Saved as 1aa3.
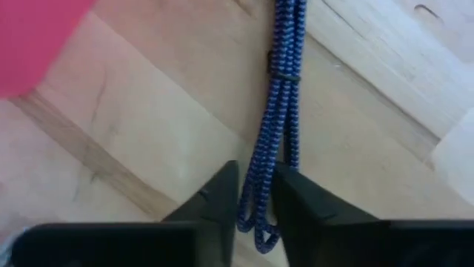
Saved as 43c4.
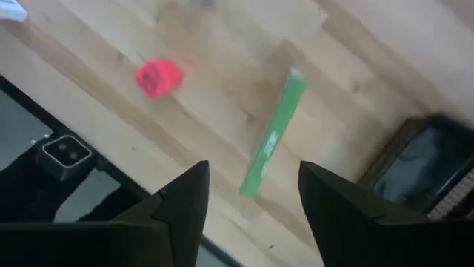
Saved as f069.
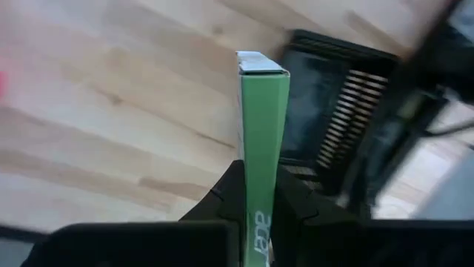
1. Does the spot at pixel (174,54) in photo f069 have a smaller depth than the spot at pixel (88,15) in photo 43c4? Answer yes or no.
Yes
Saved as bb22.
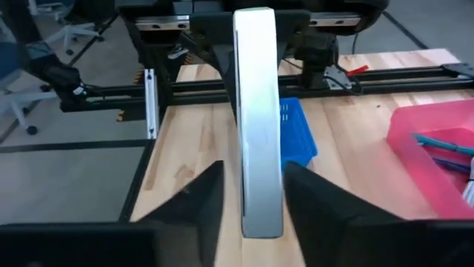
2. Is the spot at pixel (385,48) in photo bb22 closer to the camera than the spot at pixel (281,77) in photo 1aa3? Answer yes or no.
No
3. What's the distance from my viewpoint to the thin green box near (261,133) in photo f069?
6.7 cm
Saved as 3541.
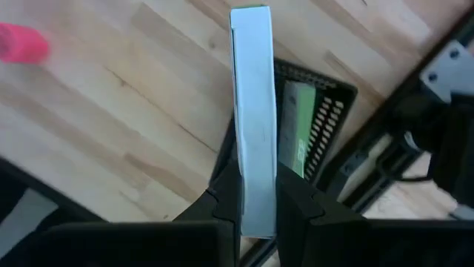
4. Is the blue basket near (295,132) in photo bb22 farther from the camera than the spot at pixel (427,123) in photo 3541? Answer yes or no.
Yes
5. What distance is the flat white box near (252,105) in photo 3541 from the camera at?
8.6 cm
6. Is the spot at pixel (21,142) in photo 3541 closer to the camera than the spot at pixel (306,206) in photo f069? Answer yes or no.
No
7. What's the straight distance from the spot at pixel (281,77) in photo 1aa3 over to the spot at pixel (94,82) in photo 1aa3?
7.5 cm
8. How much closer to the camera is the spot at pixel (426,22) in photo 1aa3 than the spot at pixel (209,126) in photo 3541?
21.7 cm
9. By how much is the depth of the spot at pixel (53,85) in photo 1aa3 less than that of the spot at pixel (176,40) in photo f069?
12.6 cm
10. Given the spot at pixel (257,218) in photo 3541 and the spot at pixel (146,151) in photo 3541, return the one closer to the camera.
The spot at pixel (257,218) in photo 3541
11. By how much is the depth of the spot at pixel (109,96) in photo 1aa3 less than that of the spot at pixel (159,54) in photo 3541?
18.9 cm
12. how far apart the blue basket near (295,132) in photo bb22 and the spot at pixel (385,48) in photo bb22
235.1 cm
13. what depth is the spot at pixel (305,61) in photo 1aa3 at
9.6 cm
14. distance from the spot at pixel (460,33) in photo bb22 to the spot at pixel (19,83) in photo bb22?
436.0 cm
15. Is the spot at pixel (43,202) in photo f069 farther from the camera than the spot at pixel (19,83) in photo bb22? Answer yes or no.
No
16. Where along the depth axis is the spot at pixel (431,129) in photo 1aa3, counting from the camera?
9.7 cm
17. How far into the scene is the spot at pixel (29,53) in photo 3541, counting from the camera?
26.4 cm
